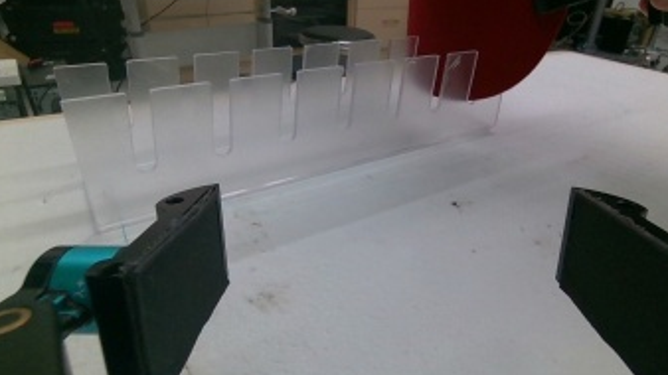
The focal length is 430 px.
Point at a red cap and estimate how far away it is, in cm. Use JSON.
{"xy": [471, 10], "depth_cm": 29.3}
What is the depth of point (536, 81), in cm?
49.1
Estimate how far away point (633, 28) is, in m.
3.35
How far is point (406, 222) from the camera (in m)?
0.24
